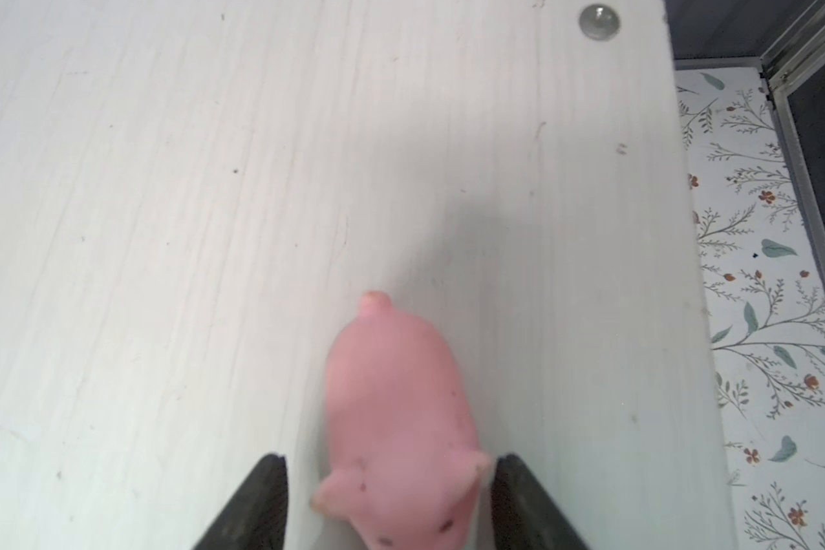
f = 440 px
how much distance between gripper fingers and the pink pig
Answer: about 2cm
